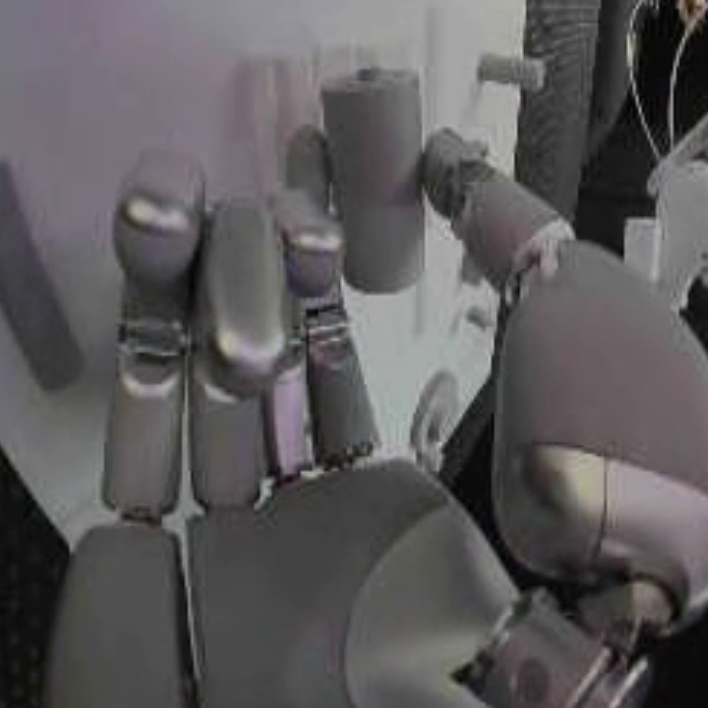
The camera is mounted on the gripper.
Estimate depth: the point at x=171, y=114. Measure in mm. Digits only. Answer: 105
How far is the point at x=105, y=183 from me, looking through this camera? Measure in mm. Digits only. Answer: 98
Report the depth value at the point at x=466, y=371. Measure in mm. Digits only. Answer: 383
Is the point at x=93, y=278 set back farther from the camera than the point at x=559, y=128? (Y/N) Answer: N.
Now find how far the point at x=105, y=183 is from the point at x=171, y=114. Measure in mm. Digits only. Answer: 27
